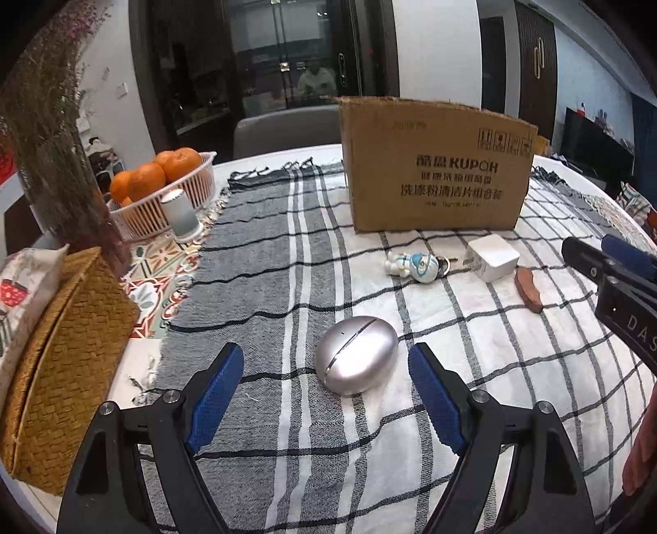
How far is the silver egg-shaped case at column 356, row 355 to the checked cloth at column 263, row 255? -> In the real scene, the silver egg-shaped case at column 356, row 355 and the checked cloth at column 263, row 255 are separated by 6.9 in, point to point.
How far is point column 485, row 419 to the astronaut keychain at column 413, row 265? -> In the real scene, point column 485, row 419 and the astronaut keychain at column 413, row 265 are separated by 6.9 in, point to point.
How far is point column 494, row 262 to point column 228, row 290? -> In the real scene, point column 494, row 262 and point column 228, row 290 are separated by 10.7 in, point to point.
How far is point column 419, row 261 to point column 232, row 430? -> In the real scene, point column 419, row 261 and point column 232, row 430 are separated by 8.2 in, point to point.
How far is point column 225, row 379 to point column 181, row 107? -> In the real scene, point column 225, row 379 and point column 181, row 107 are separated by 130.4 in, point to point.
